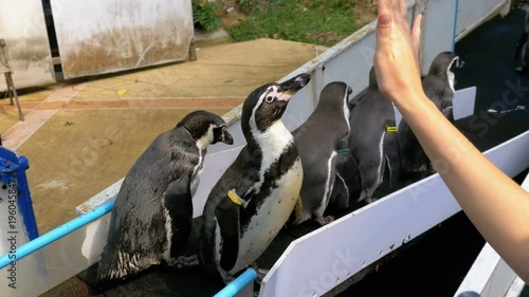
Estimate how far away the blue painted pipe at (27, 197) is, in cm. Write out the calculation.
Edges: (20, 155), (31, 240)
Actual size ~ 31.6 cm
Size in pixels = sqrt((31 - 20)**2 + (240 - 155)**2) = 86 px
Focal length ~ 570 px
Depth = focal length * actual size / size in pixels = 570 * 31.6 / 86 = 209.4 cm
